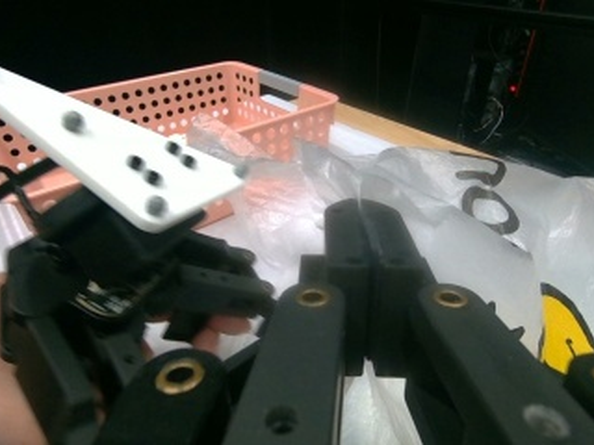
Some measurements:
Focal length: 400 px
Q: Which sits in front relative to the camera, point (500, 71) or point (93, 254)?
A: point (93, 254)
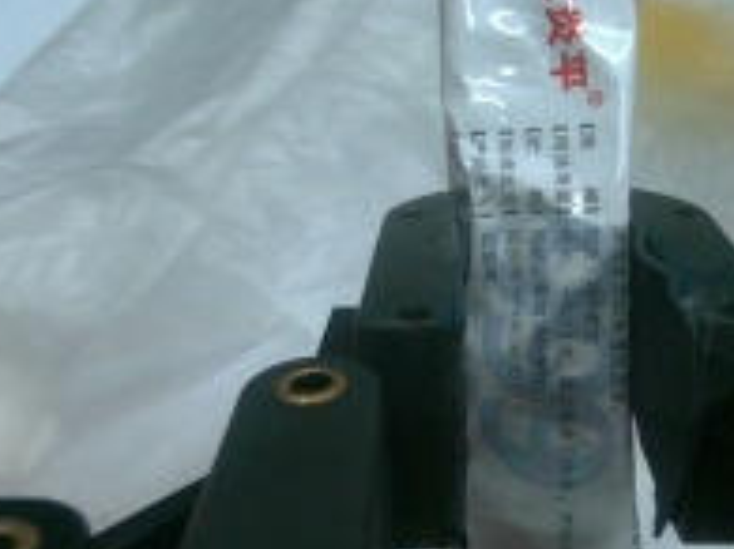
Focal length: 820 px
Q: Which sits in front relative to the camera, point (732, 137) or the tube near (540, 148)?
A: tube near (540, 148)
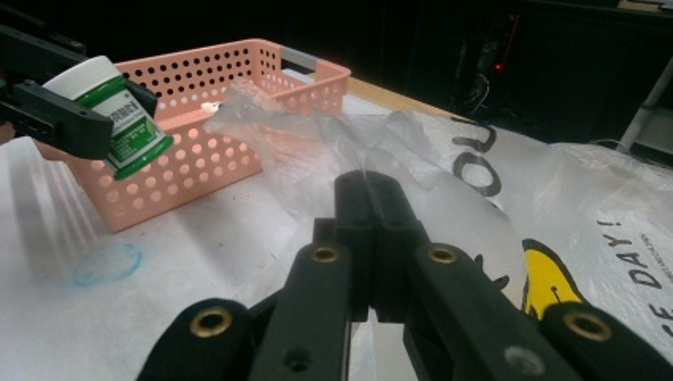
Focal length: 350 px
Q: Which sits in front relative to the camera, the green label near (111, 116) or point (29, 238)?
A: green label near (111, 116)
